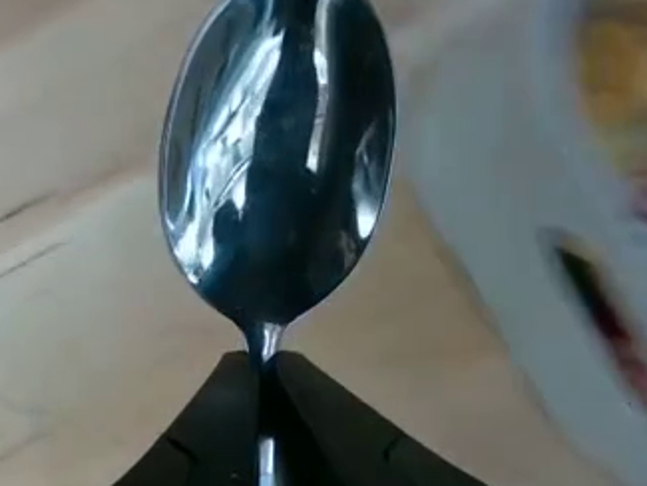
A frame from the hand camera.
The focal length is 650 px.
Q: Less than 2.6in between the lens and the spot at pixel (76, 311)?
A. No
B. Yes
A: A
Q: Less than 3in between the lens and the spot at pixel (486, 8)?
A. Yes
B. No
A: B
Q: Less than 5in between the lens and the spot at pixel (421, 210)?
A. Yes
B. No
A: B
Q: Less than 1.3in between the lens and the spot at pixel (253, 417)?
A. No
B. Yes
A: A
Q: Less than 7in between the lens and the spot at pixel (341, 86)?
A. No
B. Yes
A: B
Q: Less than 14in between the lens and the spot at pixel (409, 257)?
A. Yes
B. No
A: A
